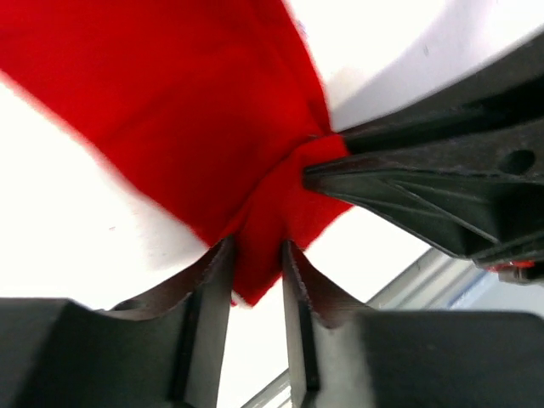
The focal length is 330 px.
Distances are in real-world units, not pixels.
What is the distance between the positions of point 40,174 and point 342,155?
0.11 meters

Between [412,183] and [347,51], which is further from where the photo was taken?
[347,51]

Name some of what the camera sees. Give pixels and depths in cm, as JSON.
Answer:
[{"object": "red socks", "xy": [212, 127], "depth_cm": 13.6}]

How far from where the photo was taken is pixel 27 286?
0.436ft

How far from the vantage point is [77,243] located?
13.5 cm

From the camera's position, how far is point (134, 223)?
14.2 centimetres

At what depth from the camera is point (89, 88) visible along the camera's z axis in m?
0.11

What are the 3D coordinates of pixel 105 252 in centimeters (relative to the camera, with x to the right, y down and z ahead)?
(-7.0, 2.0, 14.1)

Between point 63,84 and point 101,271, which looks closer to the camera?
point 63,84

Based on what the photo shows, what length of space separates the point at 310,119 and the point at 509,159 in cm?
8.0

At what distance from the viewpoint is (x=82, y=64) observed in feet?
0.35

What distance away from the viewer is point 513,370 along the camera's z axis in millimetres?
29

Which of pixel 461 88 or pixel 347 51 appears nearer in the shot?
pixel 461 88

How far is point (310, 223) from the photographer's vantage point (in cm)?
15.8

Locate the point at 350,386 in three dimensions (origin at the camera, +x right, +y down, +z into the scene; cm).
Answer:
(0.9, 2.0, 3.6)

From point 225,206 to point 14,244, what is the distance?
82 millimetres

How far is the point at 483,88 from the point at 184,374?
11.8 centimetres

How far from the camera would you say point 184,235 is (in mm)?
155
